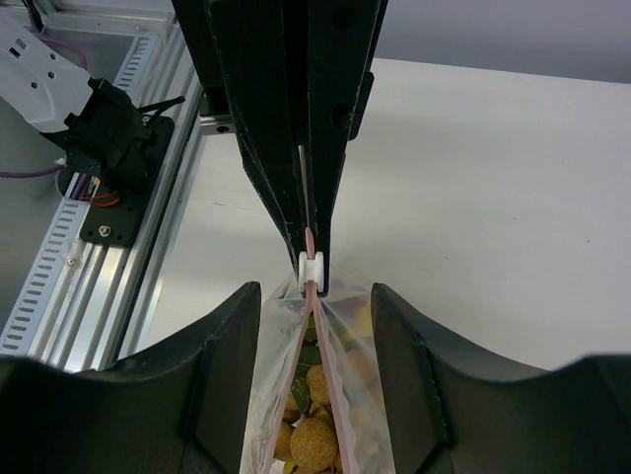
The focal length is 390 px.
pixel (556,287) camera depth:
459 mm
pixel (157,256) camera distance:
487 mm
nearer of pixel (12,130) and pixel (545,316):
Pixel (545,316)
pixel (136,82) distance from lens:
585 mm
